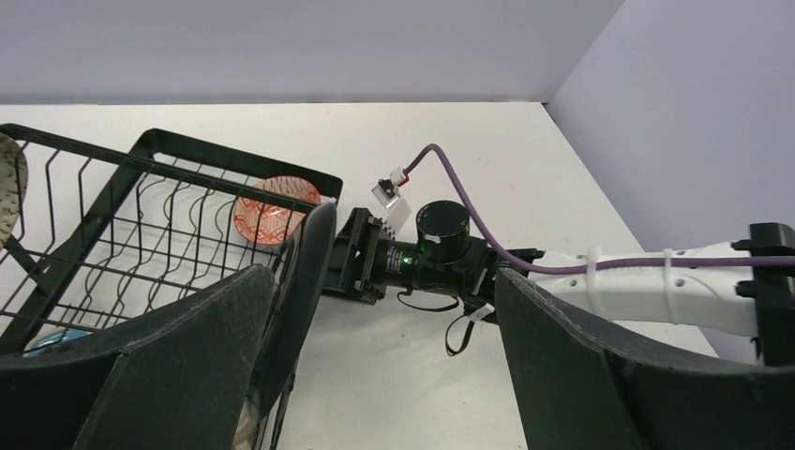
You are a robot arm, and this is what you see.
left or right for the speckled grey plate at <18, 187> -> left
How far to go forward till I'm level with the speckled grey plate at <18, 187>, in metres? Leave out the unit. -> 0.134
